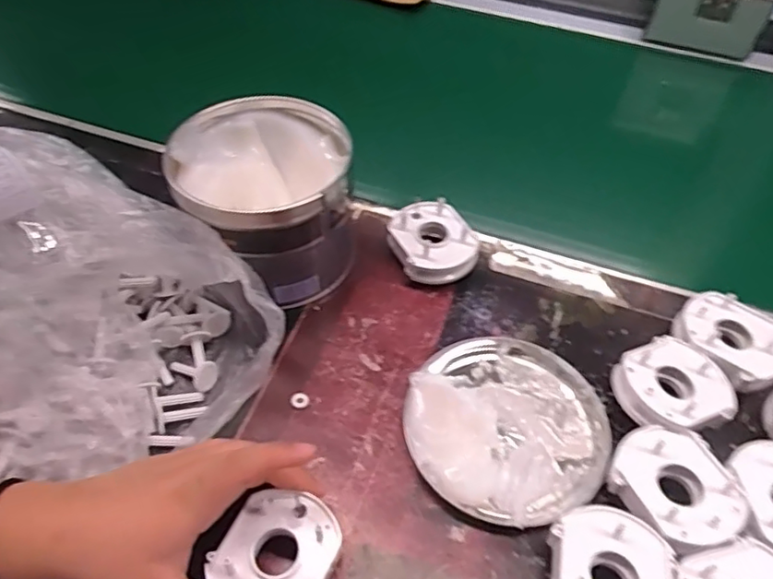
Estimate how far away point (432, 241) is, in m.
0.459
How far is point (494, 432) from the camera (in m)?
0.376
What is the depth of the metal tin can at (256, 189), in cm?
45.3
